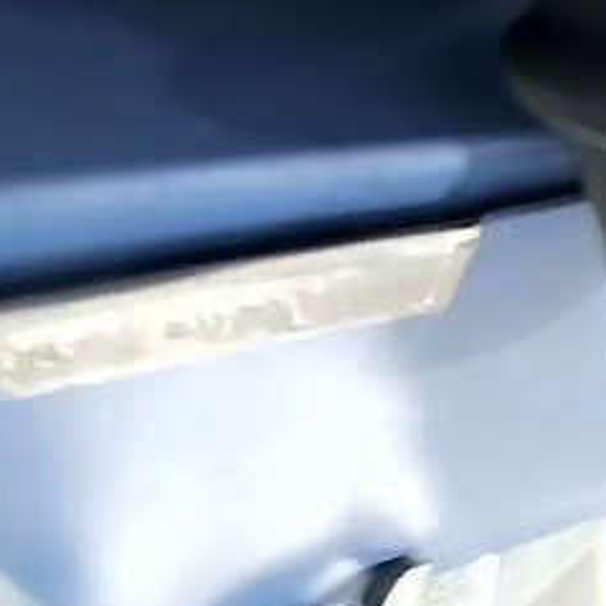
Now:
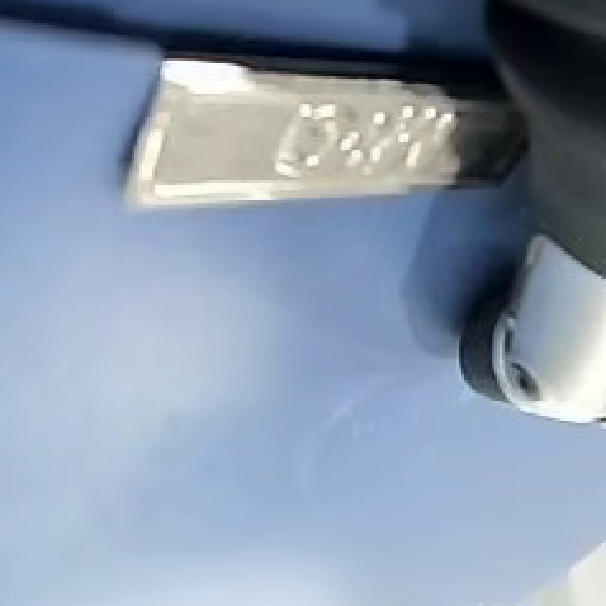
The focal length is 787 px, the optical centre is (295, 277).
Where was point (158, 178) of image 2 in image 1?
moved
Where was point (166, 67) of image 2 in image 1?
moved
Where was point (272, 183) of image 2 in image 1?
moved
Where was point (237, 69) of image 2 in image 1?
moved
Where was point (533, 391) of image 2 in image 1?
on the gripper
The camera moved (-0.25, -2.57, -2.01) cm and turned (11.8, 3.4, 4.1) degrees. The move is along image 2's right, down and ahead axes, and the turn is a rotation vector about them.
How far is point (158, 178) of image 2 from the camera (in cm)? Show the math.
Same point in image 1: it moved, so can't triangulate
Depth by eye ≈ 6.6 cm
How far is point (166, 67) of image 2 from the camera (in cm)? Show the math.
Same point in image 1: it moved, so can't triangulate
Depth by eye ≈ 6.1 cm
